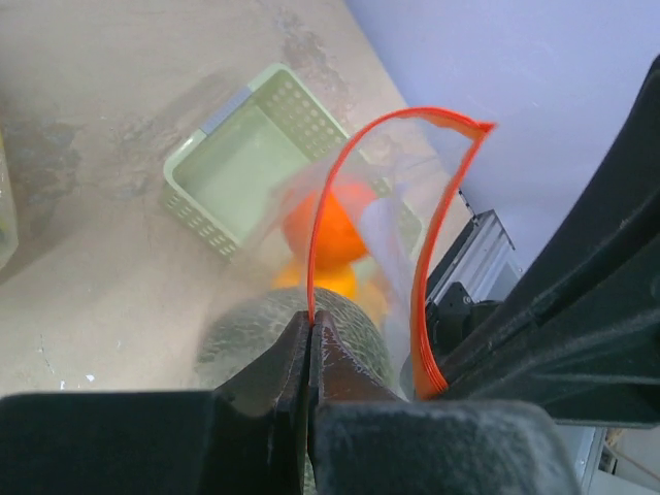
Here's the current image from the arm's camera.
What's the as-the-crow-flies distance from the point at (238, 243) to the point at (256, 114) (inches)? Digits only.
8.3
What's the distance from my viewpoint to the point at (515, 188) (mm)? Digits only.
741
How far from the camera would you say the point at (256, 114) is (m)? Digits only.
0.523
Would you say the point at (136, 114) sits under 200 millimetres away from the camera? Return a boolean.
false
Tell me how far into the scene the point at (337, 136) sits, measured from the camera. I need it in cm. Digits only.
50.5
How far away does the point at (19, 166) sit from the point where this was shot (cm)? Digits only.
36.8
